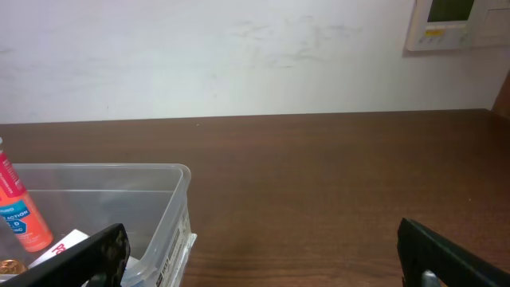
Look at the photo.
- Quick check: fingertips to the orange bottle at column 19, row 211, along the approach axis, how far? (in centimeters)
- 14.6 cm.
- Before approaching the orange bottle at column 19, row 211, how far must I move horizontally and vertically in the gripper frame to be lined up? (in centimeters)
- Go 25.2 cm to the left and 11.1 cm down.
